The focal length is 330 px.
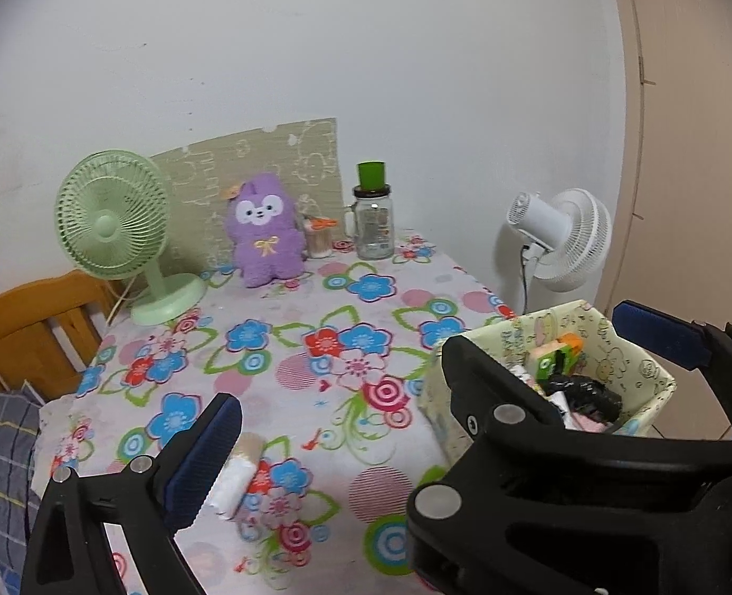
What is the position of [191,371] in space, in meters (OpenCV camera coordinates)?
(-0.243, 0.102, 0.398)

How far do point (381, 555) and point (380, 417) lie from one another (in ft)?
0.48

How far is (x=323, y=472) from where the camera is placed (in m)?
0.27

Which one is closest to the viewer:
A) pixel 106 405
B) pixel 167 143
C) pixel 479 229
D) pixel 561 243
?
pixel 106 405

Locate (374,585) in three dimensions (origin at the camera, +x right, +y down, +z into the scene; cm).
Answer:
(0.6, 21.9, 17.6)

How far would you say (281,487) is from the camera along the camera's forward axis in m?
0.26

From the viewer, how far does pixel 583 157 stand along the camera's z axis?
0.83 meters

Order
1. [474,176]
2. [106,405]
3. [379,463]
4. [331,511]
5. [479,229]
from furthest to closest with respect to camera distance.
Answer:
1. [479,229]
2. [474,176]
3. [106,405]
4. [379,463]
5. [331,511]

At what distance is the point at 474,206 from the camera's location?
2.671 ft

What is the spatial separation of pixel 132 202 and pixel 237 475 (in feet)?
1.31

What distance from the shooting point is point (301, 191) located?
2.196 feet

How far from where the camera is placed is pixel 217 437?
0.09 meters

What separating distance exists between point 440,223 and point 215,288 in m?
0.56

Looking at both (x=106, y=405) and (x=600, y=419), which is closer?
(x=600, y=419)

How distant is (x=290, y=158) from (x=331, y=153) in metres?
0.09

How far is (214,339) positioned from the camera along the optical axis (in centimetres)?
45.7

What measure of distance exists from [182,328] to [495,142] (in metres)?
0.83

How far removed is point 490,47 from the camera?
598 millimetres

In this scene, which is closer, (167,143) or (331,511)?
(331,511)

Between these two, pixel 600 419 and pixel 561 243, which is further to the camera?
pixel 561 243

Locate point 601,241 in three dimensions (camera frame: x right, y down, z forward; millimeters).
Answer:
(550, -135, 609)

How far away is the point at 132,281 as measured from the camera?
24.30 inches

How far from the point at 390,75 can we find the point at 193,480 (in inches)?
29.64
